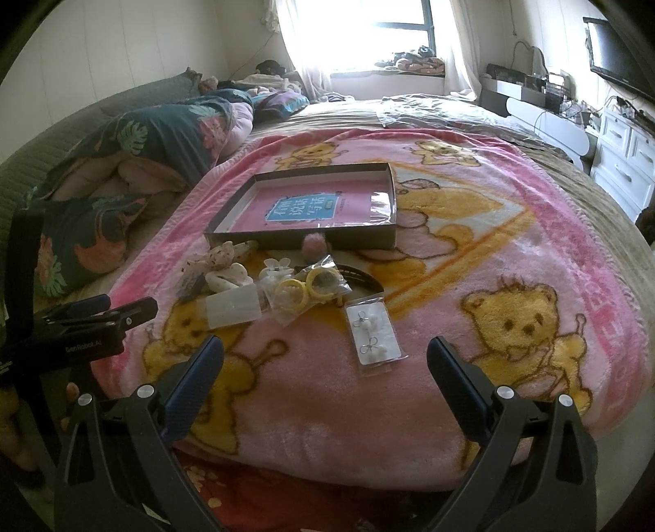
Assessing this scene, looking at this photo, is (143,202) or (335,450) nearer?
(335,450)

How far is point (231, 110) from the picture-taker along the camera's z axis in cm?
67.8

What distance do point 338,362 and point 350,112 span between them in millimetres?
1289

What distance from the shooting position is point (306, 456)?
7.00 inches

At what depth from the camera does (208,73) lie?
71.31 inches

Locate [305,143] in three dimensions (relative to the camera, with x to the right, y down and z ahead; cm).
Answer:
(-6.3, -41.1, 75.4)

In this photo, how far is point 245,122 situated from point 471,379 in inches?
44.81

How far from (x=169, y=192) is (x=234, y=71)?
255.5 cm

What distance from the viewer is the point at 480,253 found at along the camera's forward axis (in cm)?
30.2

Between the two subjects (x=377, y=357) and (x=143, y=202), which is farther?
(x=143, y=202)

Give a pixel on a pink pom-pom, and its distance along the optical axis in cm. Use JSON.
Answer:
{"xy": [314, 244], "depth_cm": 31.5}

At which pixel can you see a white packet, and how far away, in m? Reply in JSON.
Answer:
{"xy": [233, 309], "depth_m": 0.267}

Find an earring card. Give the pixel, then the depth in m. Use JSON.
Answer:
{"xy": [373, 334], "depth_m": 0.228}

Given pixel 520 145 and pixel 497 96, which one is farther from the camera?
pixel 497 96

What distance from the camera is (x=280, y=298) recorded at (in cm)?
26.7

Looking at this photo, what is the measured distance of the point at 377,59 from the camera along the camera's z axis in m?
2.146

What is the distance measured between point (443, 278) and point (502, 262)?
101 mm

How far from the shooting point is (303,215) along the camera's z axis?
1.399 ft

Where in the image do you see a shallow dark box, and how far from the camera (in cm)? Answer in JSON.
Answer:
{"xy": [360, 240], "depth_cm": 33.2}

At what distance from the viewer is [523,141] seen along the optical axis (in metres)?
0.646

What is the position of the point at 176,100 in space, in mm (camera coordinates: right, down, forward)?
(-1139, -1288, 1350)
